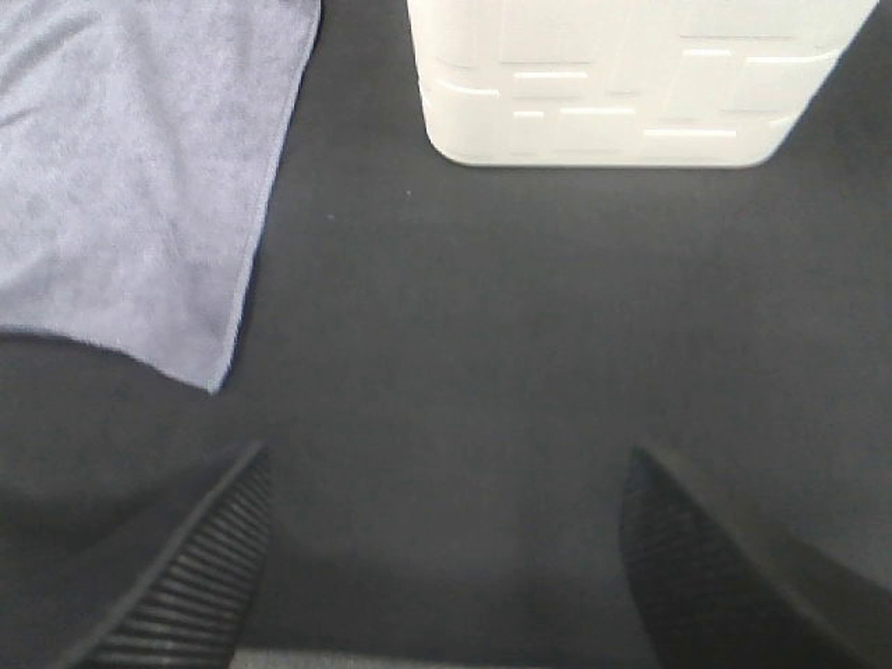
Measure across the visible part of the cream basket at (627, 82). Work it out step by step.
True size ≈ 21.1 cm
Edges: (418, 84), (823, 84)
Apparent size = 823 - 418 = 405 px
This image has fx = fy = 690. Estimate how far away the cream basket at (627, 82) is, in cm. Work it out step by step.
Distance from the camera = focal length × true size / apparent size = 690 × 21.1 / 405 = 35.9 cm
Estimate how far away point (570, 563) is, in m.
0.31
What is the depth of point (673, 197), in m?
0.41
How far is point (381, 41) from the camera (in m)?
0.48
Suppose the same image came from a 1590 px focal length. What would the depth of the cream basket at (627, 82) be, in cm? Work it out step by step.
Distance from the camera = focal length × true size / apparent size = 1590 × 21.1 / 405 = 82.8 cm
